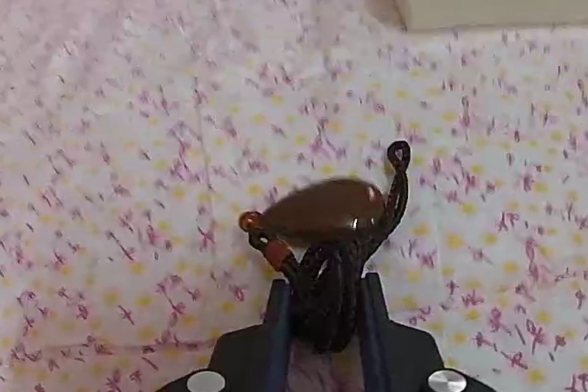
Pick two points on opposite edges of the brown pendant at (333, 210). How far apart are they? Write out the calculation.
True span: about 3.8 cm
Edge pixels: (264, 230), (383, 196)
Apparent span = sqrt((383 - 264)^2 + (230 - 196)^2) = 124 px
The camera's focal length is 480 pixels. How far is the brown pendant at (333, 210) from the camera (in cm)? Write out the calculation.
Depth = focal length * true span / apparent span = 480 * 3.8 / 124 = 14.7 cm
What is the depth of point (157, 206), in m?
0.16
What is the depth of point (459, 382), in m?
0.08
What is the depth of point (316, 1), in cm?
23.6
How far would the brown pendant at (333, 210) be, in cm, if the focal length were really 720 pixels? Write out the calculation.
Depth = focal length * true span / apparent span = 720 * 3.8 / 124 = 22.1 cm
